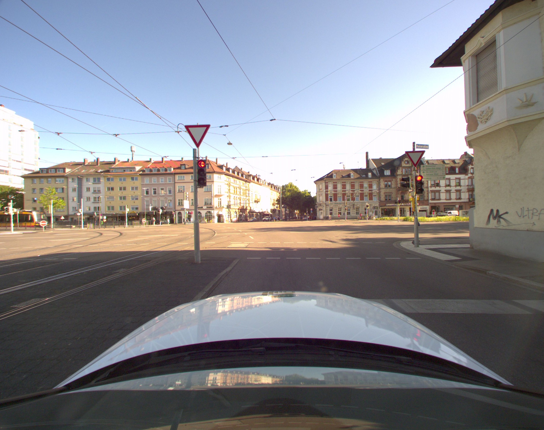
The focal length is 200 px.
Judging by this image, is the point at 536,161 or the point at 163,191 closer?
the point at 536,161

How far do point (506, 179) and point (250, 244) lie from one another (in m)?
9.60

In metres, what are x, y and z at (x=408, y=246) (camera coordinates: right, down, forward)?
(5.98, 1.45, 9.17)

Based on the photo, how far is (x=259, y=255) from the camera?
750 centimetres

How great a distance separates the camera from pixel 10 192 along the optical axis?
215 ft

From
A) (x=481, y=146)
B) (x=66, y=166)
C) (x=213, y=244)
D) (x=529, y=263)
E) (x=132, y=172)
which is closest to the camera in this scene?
(x=529, y=263)

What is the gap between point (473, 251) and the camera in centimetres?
733

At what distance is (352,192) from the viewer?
57194 mm

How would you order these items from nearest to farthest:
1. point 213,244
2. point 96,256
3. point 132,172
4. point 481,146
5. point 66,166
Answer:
point 481,146, point 96,256, point 213,244, point 132,172, point 66,166

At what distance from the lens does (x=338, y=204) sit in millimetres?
57401

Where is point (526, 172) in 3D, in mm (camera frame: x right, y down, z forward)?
(7344, -1210, 5970)

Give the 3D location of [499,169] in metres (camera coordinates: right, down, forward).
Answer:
(7.34, -1.44, 6.68)

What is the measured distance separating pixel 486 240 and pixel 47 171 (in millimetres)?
91939

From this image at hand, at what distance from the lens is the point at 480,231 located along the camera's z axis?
24.0 ft

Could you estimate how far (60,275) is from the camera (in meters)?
5.12

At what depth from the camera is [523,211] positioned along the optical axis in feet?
19.9

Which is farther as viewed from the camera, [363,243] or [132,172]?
[132,172]

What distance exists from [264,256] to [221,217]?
54.2 metres

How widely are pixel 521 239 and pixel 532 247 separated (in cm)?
31

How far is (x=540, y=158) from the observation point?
18.4ft

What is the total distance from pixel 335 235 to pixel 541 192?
30.0 ft

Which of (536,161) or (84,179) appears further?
(84,179)

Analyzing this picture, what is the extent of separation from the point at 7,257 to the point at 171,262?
23.9ft
